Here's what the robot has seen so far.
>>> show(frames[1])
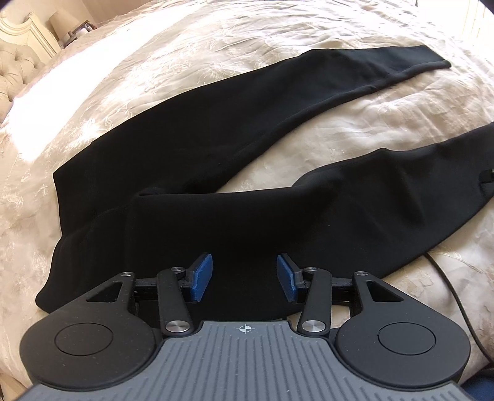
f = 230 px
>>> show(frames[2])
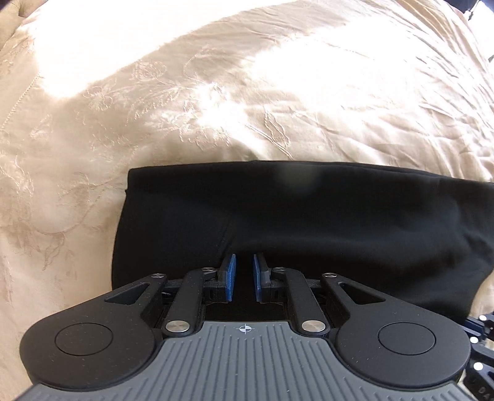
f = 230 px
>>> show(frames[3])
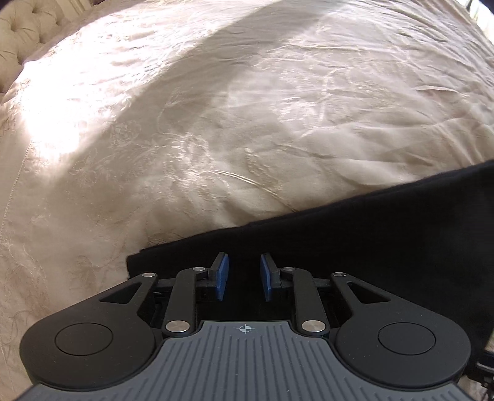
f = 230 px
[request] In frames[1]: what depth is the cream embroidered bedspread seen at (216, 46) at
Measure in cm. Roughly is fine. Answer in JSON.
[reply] {"result_cm": 40}
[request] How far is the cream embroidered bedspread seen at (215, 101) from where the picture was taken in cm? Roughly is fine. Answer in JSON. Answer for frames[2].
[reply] {"result_cm": 24}
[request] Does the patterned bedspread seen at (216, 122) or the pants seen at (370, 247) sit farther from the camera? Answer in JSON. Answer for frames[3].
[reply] {"result": "patterned bedspread"}
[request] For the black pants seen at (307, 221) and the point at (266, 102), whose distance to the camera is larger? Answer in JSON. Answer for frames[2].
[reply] {"result": "point at (266, 102)"}
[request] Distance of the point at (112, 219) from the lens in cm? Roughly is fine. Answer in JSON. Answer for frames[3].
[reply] {"result_cm": 22}
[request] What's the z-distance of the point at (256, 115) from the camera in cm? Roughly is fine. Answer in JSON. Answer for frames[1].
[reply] {"result_cm": 28}
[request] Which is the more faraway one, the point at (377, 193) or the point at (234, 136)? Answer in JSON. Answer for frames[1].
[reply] {"result": "point at (234, 136)"}
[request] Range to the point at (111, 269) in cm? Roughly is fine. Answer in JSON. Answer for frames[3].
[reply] {"result_cm": 21}
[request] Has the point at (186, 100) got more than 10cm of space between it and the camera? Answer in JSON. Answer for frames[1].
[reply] {"result": true}
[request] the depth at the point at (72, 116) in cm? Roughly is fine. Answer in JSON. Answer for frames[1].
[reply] {"result_cm": 44}
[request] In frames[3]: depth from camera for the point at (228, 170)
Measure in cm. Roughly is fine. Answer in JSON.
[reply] {"result_cm": 22}
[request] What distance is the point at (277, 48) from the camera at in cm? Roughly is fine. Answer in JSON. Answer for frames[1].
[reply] {"result_cm": 35}
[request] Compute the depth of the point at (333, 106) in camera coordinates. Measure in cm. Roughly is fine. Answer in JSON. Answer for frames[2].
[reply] {"result_cm": 25}
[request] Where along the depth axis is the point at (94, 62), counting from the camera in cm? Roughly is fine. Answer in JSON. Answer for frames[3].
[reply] {"result_cm": 36}
